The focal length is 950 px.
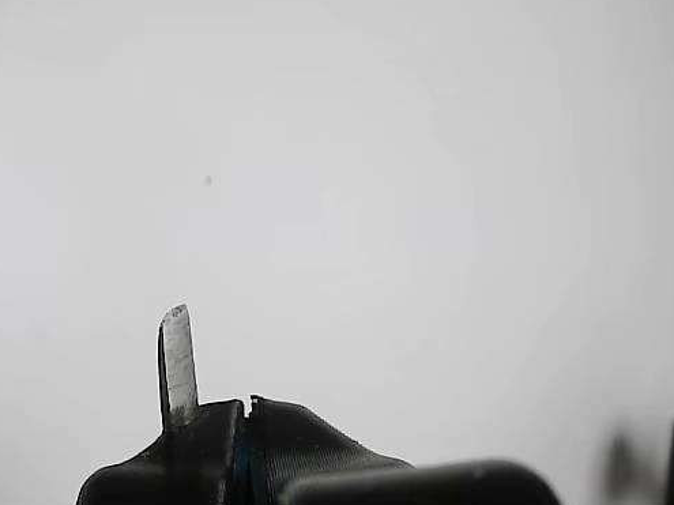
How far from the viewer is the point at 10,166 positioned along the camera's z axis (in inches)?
9.10

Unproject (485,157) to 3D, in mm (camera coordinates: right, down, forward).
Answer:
(58, -37, 365)

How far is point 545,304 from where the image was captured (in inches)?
15.54

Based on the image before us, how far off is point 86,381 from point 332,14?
5.82 inches

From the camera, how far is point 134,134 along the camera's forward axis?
0.257 meters

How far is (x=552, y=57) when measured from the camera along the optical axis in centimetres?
39.9

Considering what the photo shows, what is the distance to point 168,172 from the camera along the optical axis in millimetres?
266

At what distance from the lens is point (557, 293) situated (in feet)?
1.315

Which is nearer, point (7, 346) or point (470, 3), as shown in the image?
point (7, 346)

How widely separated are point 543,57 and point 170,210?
0.662ft

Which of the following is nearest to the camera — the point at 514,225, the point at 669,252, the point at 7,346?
the point at 7,346

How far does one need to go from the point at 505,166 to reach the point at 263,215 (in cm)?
12.6

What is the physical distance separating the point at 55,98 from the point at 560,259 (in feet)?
0.793

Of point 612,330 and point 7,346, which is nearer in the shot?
point 7,346

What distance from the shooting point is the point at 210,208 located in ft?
0.906

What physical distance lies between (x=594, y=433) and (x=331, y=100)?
22.3 cm

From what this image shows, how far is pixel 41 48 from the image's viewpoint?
23.6cm

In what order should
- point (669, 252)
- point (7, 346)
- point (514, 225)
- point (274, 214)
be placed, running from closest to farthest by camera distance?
point (7, 346)
point (274, 214)
point (514, 225)
point (669, 252)

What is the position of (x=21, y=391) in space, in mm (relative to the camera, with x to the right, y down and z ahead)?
(-83, 37, 233)

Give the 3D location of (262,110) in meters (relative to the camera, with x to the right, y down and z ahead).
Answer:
(-0.023, -0.044, 0.289)

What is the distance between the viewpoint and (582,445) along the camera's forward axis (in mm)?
422

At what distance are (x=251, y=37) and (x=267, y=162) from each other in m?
0.040

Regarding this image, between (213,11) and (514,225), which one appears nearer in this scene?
(213,11)
